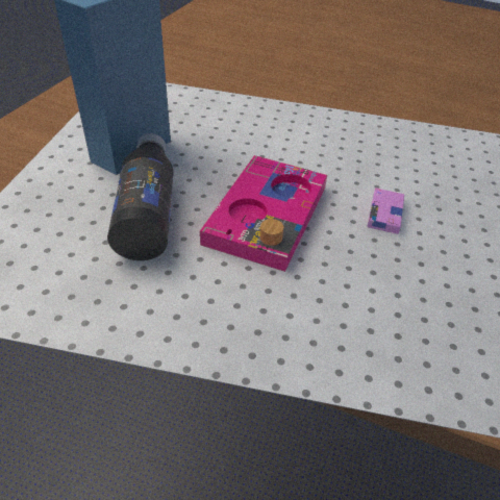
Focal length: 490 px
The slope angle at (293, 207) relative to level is 0 degrees.
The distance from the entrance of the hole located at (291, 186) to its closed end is 0.01m.
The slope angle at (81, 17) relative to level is 89 degrees.
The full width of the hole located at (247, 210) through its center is 0.04m.
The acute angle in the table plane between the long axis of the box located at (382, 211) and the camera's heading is 15 degrees.
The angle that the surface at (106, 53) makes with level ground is 90 degrees.
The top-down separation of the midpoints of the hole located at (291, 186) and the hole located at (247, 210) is 0.06m.
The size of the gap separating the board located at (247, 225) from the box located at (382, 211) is 0.05m.
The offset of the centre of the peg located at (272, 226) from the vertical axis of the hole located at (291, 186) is 0.08m.
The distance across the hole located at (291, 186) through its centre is 0.04m.
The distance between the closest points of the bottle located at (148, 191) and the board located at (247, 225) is 0.03m.
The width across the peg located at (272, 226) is 0.02m.
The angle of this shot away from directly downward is 46 degrees.
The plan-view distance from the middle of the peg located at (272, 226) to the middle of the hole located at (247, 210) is 0.04m.
